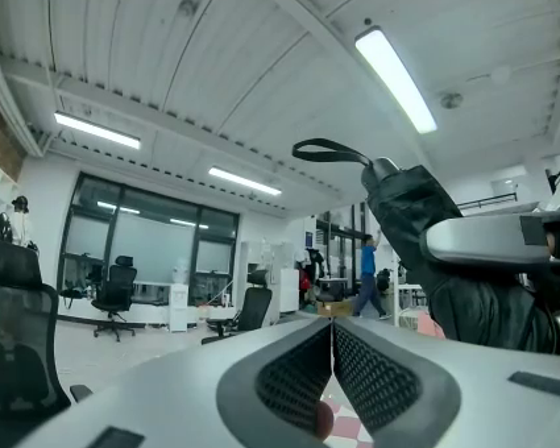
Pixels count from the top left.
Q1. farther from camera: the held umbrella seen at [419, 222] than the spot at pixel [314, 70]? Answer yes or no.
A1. no

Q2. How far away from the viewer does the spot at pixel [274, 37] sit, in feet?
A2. 4.3 feet

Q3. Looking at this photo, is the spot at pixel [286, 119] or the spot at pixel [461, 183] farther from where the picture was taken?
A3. the spot at pixel [461, 183]

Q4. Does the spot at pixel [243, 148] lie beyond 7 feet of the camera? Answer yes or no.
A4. yes

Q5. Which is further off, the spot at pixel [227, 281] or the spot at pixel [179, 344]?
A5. the spot at pixel [227, 281]

